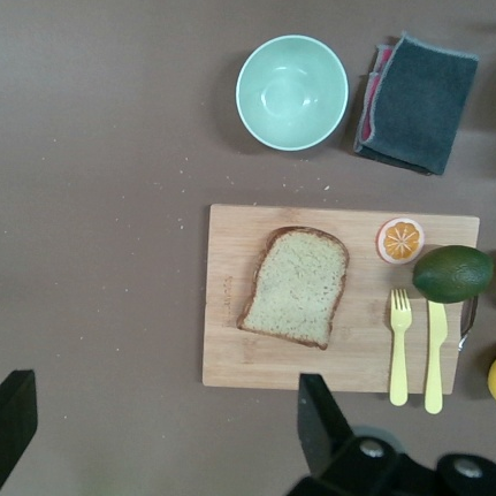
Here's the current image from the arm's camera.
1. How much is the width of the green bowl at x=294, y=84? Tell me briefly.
11.9 centimeters or so.
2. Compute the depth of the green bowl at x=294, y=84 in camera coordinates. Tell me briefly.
Depth: 50.8 centimeters.
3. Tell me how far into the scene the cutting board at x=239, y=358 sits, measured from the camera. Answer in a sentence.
I'd estimate 57.3 centimeters.
